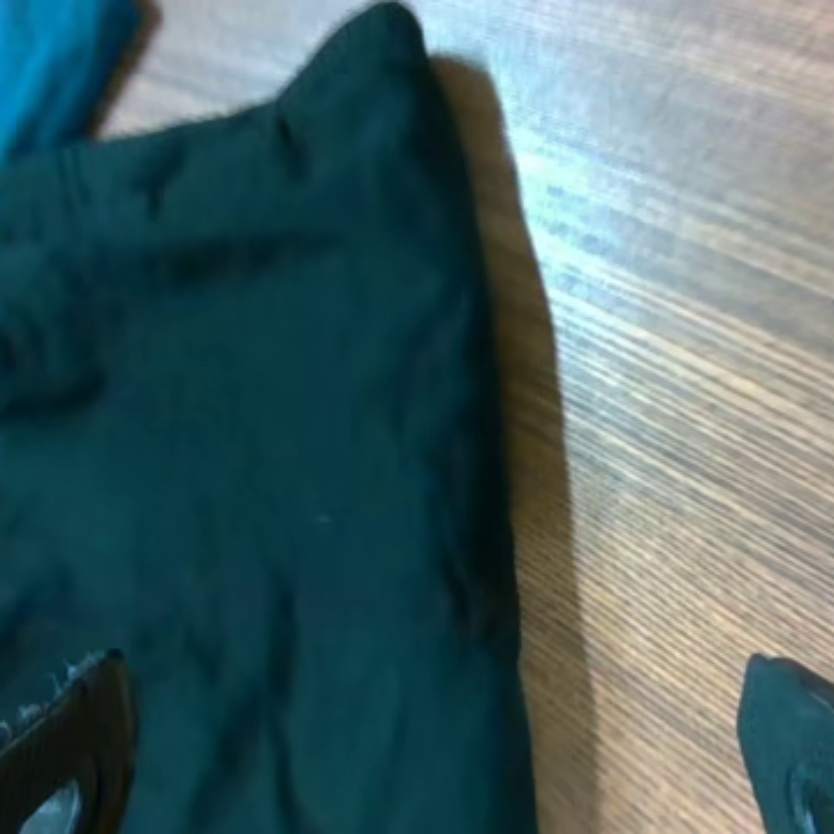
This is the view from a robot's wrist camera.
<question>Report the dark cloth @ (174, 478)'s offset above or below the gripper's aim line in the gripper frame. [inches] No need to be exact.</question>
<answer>It's 2in down in the gripper's frame.</answer>
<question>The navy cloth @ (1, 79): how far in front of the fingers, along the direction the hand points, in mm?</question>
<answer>Looks like 266mm.</answer>
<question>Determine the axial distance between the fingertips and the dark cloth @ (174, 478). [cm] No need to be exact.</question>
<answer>13cm more.</answer>
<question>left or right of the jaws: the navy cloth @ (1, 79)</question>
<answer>It's left for the navy cloth @ (1, 79).</answer>
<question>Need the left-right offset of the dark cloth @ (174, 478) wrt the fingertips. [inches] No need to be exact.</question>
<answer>About 3in to the left.</answer>
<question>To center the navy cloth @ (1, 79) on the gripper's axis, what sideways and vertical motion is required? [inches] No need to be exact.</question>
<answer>Shift 7in to the left and 3in up.</answer>
